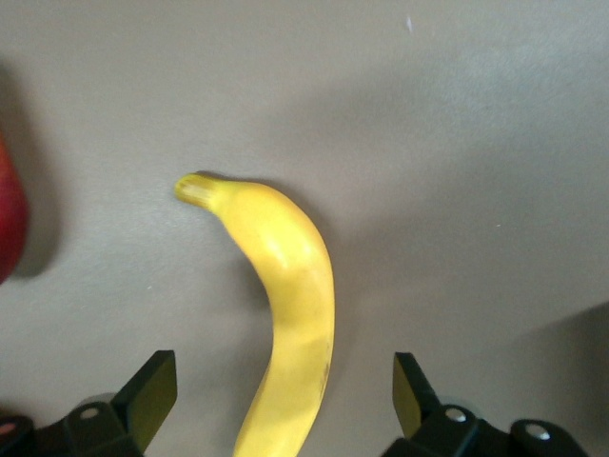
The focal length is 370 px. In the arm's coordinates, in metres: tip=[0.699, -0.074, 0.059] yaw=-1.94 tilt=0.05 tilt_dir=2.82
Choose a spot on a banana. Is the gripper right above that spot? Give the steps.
Banana: at (285, 305)
Where the gripper would land: (287, 346)
Offset right in the picture ≈ 0.000 m
Offset up in the picture ≈ 0.022 m
Picture right, in the arm's axes = (cos(yaw), sin(yaw)) = (cos(-1.94), sin(-1.94)) = (-0.361, -0.933)
Picture up, in the arm's axes = (-sin(yaw), cos(yaw)) = (0.933, -0.361)
Move = offset right × picture right + offset up × picture up = 0.000 × (-0.361, -0.933) + 0.022 × (0.933, -0.361) = (0.021, -0.008) m
Target = tip + move = (0.699, -0.074) + (0.021, -0.008) = (0.720, -0.082) m
Distance to move = √(0.021² + (-0.008)²) = 0.022 m
Lined up (within 0.02 m)? 0.022 ≥ 0.02, so no
